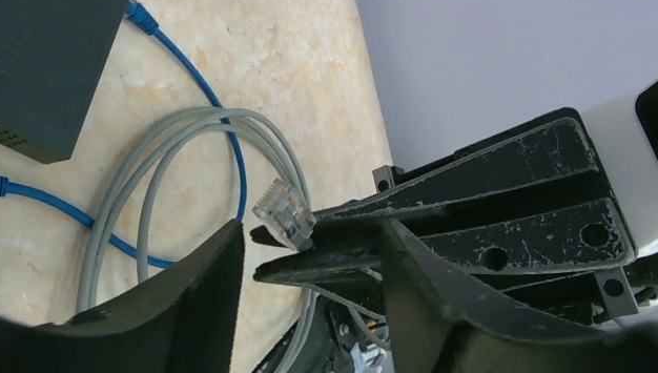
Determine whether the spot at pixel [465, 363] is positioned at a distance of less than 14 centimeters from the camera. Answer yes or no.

yes

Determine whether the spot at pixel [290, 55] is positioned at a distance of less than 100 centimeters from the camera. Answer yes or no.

yes

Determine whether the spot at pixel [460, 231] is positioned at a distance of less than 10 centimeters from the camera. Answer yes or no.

no

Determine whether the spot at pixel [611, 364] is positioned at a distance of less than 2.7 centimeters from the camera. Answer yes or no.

no

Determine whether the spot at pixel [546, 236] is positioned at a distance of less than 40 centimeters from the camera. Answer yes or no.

yes

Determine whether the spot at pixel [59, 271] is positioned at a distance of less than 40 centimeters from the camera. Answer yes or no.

yes

